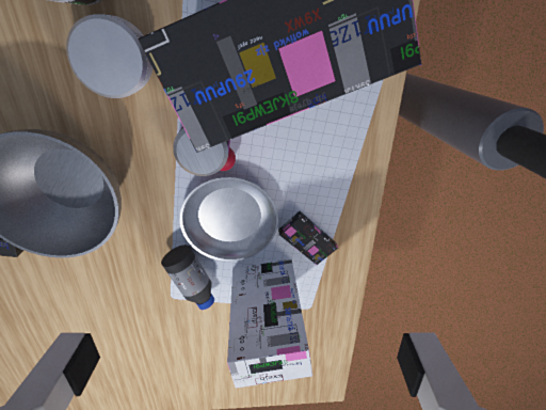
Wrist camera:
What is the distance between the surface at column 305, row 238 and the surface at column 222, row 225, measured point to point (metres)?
0.132 metres
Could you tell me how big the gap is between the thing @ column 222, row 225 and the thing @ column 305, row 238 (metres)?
0.007 metres
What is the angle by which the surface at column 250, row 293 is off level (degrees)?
90°
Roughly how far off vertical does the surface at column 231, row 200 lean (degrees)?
90°
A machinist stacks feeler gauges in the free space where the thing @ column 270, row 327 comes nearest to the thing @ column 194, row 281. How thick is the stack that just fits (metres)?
0.036 metres
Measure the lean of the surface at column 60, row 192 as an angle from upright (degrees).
90°
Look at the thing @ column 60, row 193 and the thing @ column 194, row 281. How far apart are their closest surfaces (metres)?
0.090 metres
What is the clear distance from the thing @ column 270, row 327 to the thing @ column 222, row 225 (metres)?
0.029 metres
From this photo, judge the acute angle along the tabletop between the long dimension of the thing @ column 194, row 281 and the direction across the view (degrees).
70°
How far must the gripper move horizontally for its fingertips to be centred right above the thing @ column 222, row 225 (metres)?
0.161 metres
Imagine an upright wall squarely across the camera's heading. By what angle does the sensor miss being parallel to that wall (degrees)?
61°
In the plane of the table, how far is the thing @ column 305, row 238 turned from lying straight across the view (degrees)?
45°
